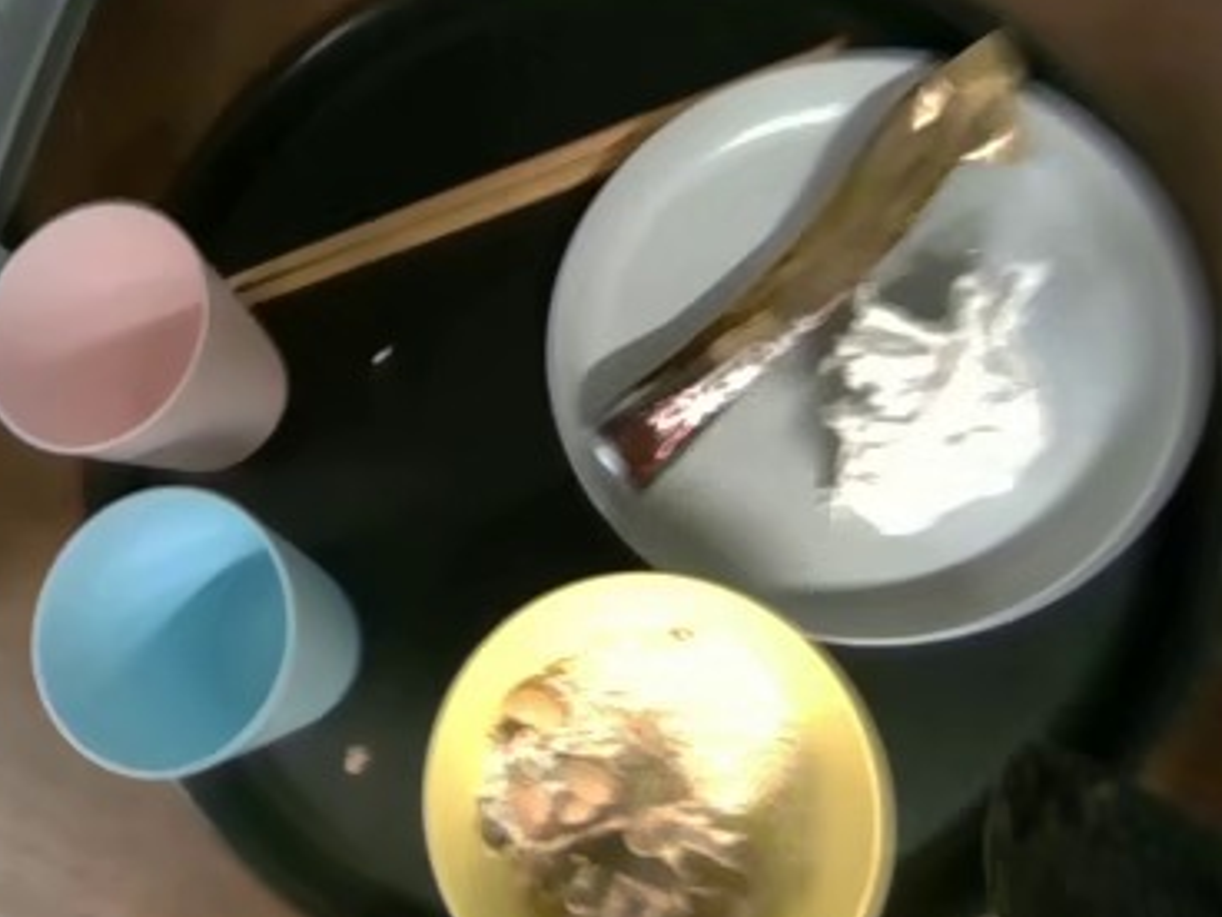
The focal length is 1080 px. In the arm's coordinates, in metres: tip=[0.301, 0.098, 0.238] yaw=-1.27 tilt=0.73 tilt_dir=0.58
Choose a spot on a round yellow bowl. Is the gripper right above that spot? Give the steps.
Round yellow bowl: pixel (655, 792)
Spot straight below the gripper: (671, 717)
Gap right in the image ≈ -0.004 m
Gap up in the image ≈ -0.021 m
Image right, in the arm's axes = (cos(yaw), sin(yaw)) = (cos(-1.27), sin(-1.27)) = (0.296, -0.955)
Image up, in the arm's axes = (-sin(yaw), cos(yaw)) = (0.955, 0.296)
Move = gap right × image right + gap up × image up = -0.004 × (0.296, -0.955) + (-0.021) × (0.955, 0.296) = (-0.021, -0.002) m
New position = tip + move = (0.301, 0.098) + (-0.021, -0.002) = (0.280, 0.096) m
Distance to move = √((-0.021)² + (-0.002)²) = 0.021 m
Lined up (within 0.02 m)? 0.021 ≥ 0.02, so no
